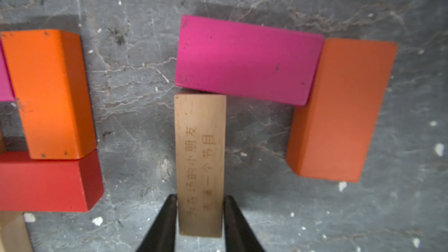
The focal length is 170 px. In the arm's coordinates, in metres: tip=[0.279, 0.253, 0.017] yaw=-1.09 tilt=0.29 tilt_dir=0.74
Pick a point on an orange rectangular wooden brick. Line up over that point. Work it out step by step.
Orange rectangular wooden brick: pixel (339, 110)
Going straight down, the gripper lands at: (203, 203)
Error right in the image ≈ 0.062 m
Error up in the image ≈ 0.052 m
Image right, in the arm's axes = (cos(yaw), sin(yaw)) = (cos(-1.09), sin(-1.09)) = (0.462, -0.887)
Image up, in the arm's axes = (-sin(yaw), cos(yaw)) = (0.887, 0.462)
Move = error right × image right + error up × image up = 0.062 × (0.462, -0.887) + 0.052 × (0.887, 0.462) = (0.075, -0.031) m
Goal = tip + move = (0.279, 0.253) + (0.075, -0.031) = (0.354, 0.222) m
Length of the move = √(0.075² + (-0.031)²) = 0.081 m
Lined up before the move (within 0.02 m)? 0.081 ≥ 0.02, so no
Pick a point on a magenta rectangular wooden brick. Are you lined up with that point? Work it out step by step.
Magenta rectangular wooden brick: pixel (246, 61)
Going straight down, the gripper lands at: (203, 203)
Error right in the image ≈ 0.019 m
Error up in the image ≈ 0.073 m
Image right, in the arm's axes = (cos(yaw), sin(yaw)) = (cos(-1.09), sin(-1.09)) = (0.462, -0.887)
Image up, in the arm's axes = (-sin(yaw), cos(yaw)) = (0.887, 0.462)
Move = error right × image right + error up × image up = 0.019 × (0.462, -0.887) + 0.073 × (0.887, 0.462) = (0.074, 0.017) m
Goal = tip + move = (0.279, 0.253) + (0.074, 0.017) = (0.353, 0.270) m
Length of the move = √(0.074² + 0.017²) = 0.076 m
Lined up (within 0.02 m)? 0.076 ≥ 0.02, so no
